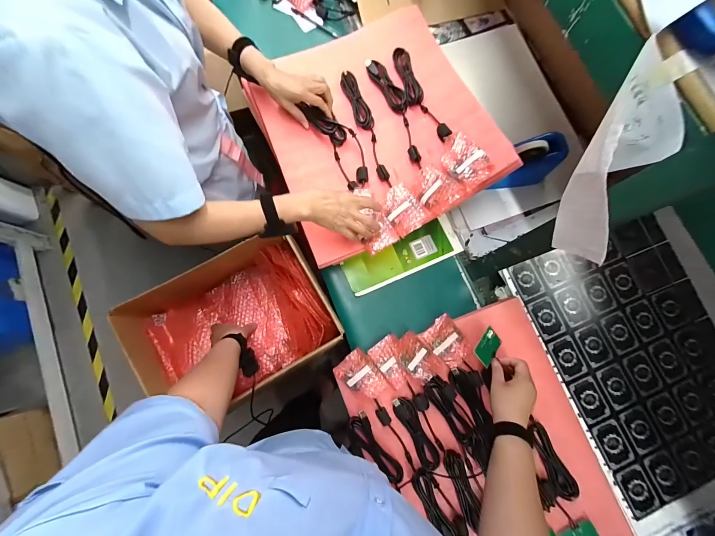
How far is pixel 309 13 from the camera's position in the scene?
2.671ft

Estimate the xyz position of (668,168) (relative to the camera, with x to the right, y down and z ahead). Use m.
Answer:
(0.273, -0.087, 0.264)

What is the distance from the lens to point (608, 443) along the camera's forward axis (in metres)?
0.635

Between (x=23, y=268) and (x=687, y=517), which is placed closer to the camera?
(x=687, y=517)

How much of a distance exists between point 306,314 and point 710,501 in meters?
0.962

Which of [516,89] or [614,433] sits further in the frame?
[516,89]

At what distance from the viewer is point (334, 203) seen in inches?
21.29

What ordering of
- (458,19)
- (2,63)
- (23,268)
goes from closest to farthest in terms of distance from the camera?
(2,63) < (458,19) < (23,268)

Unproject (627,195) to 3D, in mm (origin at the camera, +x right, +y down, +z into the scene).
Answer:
(270, -73, 300)

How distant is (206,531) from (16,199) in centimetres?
180.5

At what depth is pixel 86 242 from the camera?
1.398m

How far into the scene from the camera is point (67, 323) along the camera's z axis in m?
1.267

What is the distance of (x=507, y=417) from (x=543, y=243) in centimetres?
29.6

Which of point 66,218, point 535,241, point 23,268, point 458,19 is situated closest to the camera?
point 535,241

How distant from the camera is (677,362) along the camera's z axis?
0.668 m

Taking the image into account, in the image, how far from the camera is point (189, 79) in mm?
441

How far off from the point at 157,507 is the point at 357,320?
0.502 m

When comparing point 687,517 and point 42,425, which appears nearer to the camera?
point 687,517

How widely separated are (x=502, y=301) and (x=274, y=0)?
3.223 ft

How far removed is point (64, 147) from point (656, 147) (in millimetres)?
630

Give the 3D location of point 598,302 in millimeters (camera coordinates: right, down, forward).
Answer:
(547, 79, 681)

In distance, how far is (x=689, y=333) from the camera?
683mm

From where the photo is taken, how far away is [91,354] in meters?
1.278
